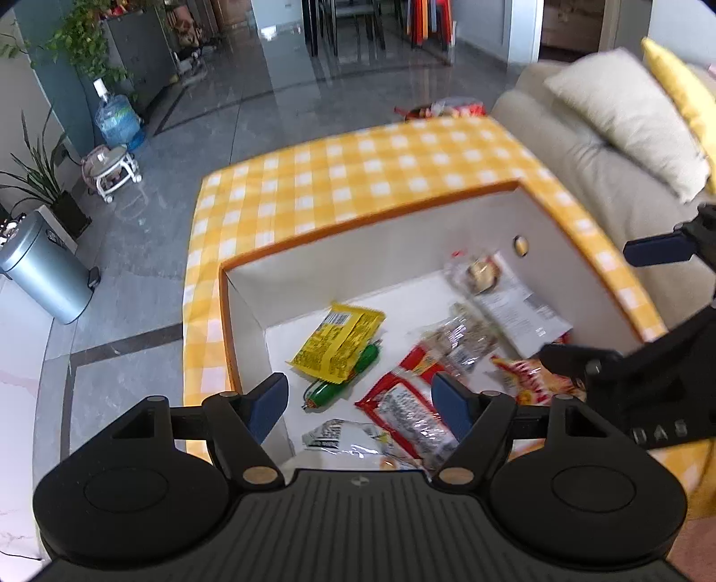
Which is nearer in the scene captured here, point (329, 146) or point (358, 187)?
point (358, 187)

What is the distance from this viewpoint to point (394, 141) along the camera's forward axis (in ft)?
1.730

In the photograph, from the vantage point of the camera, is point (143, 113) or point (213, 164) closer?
point (213, 164)

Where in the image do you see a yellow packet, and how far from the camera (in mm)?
[338,343], 297 mm

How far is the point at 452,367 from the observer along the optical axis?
0.280 metres

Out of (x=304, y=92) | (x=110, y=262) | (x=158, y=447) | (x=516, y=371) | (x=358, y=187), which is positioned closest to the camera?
(x=158, y=447)

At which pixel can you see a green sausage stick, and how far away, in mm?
[334, 389], 290 mm

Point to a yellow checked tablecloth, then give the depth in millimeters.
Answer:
[358,166], 495 millimeters

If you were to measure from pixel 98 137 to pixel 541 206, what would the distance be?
2.495 meters

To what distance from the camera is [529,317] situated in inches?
11.48

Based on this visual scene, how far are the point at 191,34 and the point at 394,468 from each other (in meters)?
5.105

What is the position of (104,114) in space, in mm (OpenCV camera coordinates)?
(-1565, -1126, 1353)

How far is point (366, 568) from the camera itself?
38mm

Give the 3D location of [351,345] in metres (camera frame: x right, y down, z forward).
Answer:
(-0.008, 0.041, 0.292)

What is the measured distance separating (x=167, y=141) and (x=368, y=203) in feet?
5.992

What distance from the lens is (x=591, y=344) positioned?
0.814ft

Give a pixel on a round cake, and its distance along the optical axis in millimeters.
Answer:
[479,271], 317 millimeters

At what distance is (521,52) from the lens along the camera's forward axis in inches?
61.79

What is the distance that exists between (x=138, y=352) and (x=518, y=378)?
96.8 centimetres

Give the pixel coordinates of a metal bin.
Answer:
(45,273)

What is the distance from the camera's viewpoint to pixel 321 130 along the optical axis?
137.7 centimetres

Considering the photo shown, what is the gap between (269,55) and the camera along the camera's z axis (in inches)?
94.59
